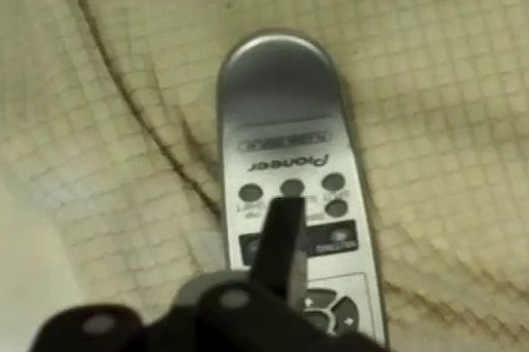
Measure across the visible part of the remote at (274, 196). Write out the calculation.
Physical size ≈ 4.1 cm
Edge pixels: (224, 204), (364, 182)
Size in the image = √((364 - 224)² + (204 - 182)²) = 142 px
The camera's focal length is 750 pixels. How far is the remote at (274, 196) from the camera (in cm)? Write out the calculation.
Depth = focal length × physical size / size in the image = 750 × 4.1 / 142 = 21.7 cm
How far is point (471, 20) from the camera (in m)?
0.244
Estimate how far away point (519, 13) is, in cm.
24.3
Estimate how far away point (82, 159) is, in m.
0.233
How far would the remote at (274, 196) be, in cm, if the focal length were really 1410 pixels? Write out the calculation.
Depth = focal length × physical size / size in the image = 1410 × 4.1 / 142 = 40.7 cm
